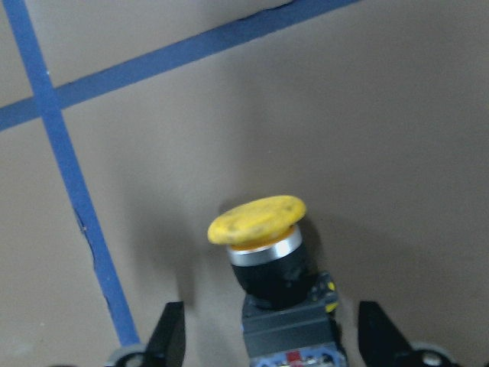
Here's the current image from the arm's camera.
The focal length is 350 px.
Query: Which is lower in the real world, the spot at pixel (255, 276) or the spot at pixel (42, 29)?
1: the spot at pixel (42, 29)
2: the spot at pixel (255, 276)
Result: 1
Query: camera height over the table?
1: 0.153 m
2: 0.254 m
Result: 1
